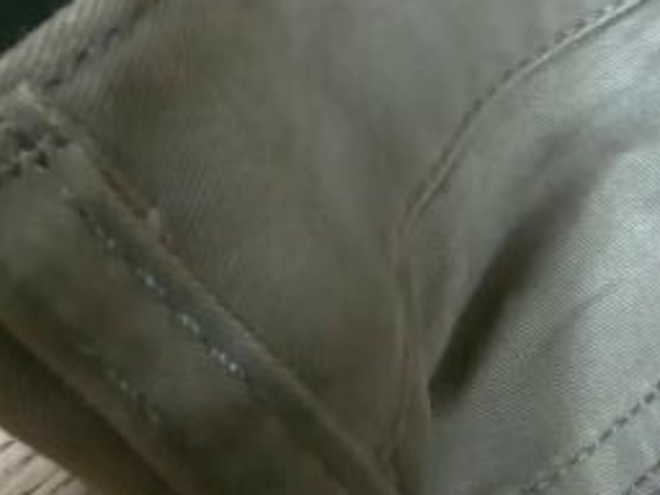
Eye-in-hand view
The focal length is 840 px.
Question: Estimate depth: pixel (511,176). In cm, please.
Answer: 13.3 cm

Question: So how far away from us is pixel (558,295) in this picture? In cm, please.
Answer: 13.0 cm

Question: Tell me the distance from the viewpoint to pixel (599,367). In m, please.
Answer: 0.129 m

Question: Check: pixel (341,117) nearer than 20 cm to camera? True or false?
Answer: True

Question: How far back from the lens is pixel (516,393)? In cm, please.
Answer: 12.7 cm

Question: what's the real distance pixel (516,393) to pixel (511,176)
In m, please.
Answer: 0.034 m

